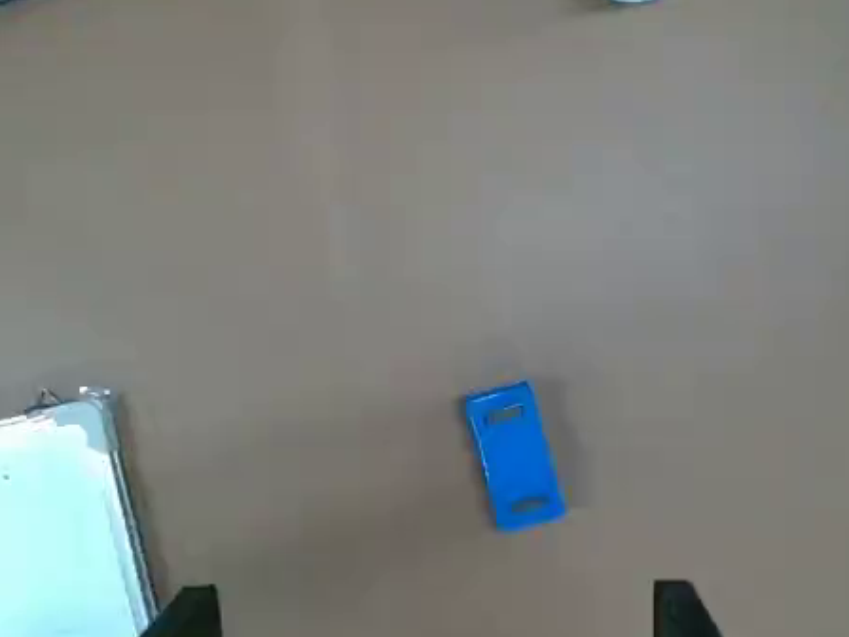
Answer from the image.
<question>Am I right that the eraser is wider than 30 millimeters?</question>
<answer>yep</answer>
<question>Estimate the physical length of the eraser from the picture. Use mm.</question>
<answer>about 110 millimeters</answer>
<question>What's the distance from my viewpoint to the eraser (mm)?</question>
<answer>about 557 millimeters</answer>
